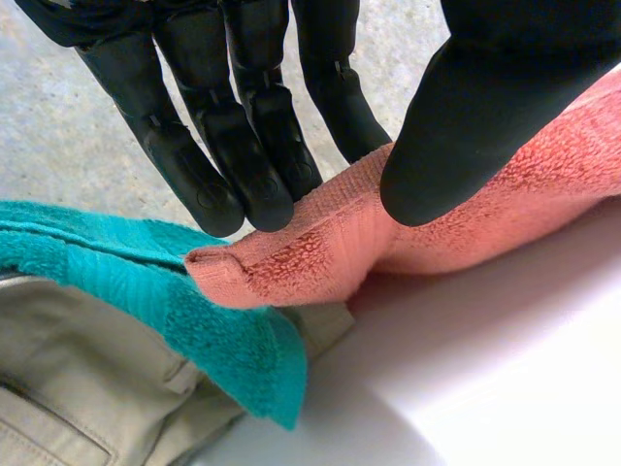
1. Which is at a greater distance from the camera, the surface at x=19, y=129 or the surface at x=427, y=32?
The surface at x=427, y=32, I'd say.
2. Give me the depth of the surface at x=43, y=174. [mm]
Maybe 512mm.
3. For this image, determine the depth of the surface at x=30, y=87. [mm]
Around 500mm.
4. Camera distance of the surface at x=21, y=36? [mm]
493mm, roughly.
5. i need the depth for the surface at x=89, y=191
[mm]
535mm.
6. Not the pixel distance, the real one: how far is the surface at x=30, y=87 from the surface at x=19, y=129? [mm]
About 57mm, straight-line.
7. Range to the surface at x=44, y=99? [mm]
The depth is 507mm.
